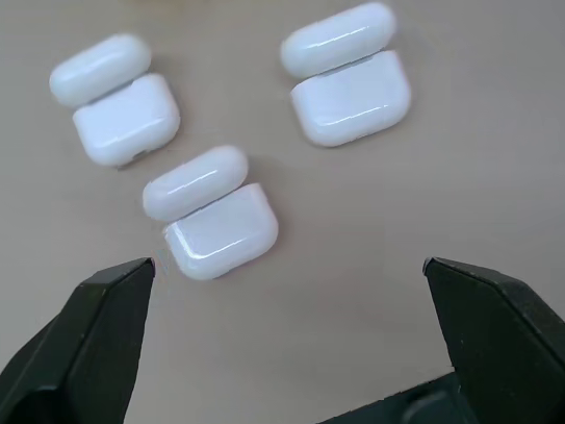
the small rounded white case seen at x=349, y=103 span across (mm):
29
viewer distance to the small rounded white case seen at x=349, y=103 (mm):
165
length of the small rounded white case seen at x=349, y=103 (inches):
2
